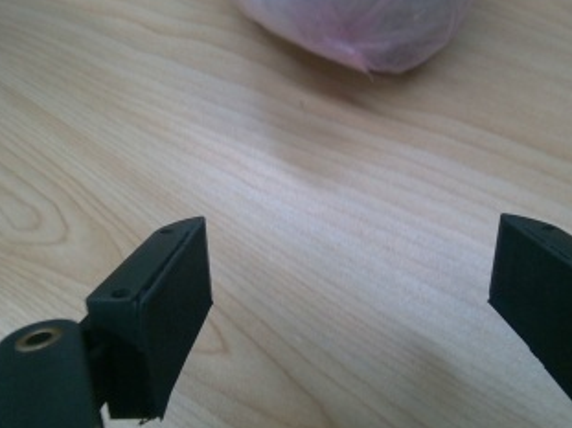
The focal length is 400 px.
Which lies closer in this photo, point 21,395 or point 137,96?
point 21,395

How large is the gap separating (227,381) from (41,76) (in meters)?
0.176

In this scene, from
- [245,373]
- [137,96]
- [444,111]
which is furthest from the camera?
[137,96]

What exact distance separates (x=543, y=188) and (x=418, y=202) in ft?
0.162

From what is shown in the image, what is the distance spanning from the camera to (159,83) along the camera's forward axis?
19.4cm

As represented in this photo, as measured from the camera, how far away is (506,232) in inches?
3.48

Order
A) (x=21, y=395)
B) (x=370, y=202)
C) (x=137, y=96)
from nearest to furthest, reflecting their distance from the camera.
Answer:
(x=21, y=395)
(x=370, y=202)
(x=137, y=96)

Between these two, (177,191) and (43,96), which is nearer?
(177,191)

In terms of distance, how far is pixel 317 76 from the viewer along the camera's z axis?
0.618 feet

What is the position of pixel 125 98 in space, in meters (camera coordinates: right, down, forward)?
(-0.073, -0.054, 0.190)

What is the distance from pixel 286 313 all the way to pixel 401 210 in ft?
0.188

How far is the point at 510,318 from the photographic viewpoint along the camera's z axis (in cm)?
8.8

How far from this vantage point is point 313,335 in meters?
0.126

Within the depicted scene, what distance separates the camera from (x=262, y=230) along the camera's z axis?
14.7 cm

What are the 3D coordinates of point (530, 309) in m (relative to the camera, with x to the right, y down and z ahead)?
(0.052, 0.020, 0.080)

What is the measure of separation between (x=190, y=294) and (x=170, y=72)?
0.477 feet

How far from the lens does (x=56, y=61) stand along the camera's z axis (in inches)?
8.23

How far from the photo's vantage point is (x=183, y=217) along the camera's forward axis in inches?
6.04

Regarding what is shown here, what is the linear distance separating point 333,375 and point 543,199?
4.02 inches

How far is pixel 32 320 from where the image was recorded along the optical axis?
0.451 ft

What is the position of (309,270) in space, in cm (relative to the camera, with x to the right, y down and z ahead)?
(0.9, 2.0, 13.7)

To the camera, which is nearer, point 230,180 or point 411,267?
point 411,267
